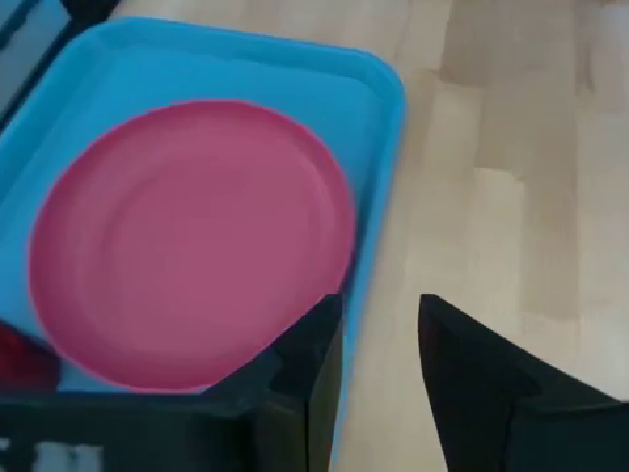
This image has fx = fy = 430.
depth at point (x=19, y=278): 0.365 m
camera range to point (x=98, y=64): 0.467 m
depth of point (x=391, y=450): 0.288 m
farther one between point (x=227, y=91) and point (x=493, y=362): point (x=227, y=91)
point (x=493, y=362) to point (x=227, y=91) straight line: 0.429 m
